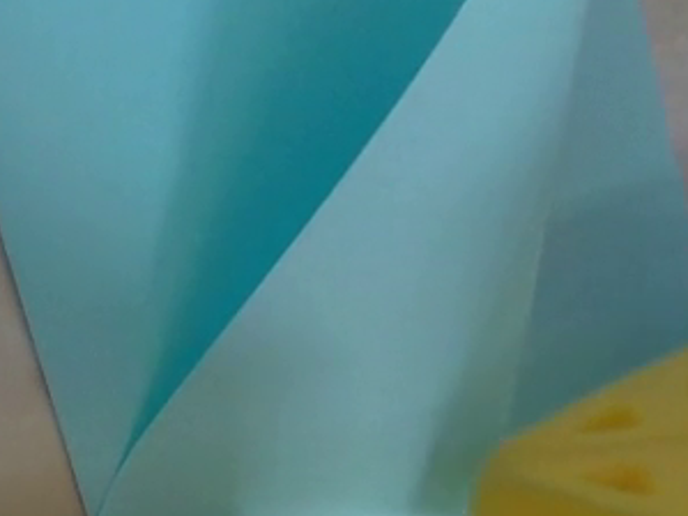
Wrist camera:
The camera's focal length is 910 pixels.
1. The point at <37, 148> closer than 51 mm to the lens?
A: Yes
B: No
B
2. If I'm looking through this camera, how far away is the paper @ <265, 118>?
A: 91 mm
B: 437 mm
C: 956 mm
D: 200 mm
A
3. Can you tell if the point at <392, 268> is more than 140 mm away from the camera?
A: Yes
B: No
B
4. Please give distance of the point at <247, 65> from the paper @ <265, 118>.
6 mm.
